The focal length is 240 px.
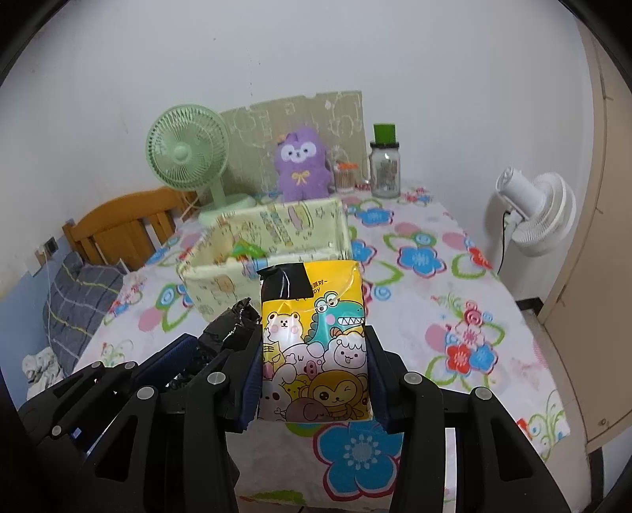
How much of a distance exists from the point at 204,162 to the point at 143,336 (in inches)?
14.90

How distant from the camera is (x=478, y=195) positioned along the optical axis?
665 mm

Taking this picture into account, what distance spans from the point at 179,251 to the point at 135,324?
0.23 m

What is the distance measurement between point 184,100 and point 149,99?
147 millimetres

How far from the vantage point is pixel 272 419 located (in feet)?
0.30

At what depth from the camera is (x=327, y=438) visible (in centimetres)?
18.1

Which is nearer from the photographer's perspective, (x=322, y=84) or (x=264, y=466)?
(x=264, y=466)

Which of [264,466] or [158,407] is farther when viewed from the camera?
[264,466]

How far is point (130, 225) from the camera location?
0.78 m

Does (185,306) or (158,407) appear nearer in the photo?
(158,407)

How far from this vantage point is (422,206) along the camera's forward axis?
0.52 m

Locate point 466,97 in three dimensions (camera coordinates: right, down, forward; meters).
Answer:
(0.453, -0.516, 0.476)

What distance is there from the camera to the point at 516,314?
24.1 cm

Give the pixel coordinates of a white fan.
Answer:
[533,213]

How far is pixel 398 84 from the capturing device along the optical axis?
1.623 feet

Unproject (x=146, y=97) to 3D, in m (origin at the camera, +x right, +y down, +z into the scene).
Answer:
(-0.554, -0.572, 0.501)

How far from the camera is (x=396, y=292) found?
314mm

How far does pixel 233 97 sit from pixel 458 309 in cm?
74.2
